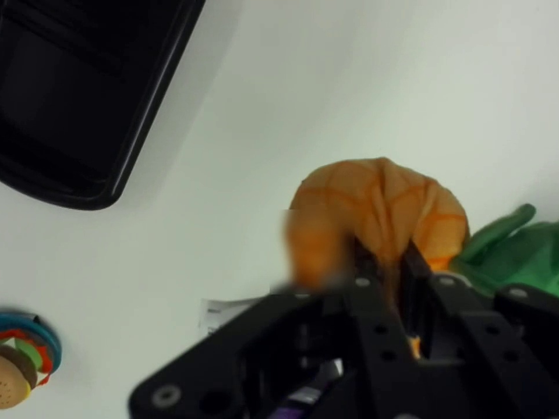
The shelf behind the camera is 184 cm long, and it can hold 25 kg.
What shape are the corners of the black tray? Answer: Rounded
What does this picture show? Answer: A black robot gripper holds a soft orange item with a green part beside it, above a white surface with a black tray and a small toy burger.
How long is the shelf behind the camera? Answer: 184 cm
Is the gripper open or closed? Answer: The gripper looks closed on a soft item.
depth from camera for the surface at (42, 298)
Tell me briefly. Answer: About 47.5 cm.
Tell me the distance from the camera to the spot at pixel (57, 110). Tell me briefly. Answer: 37.4 cm.
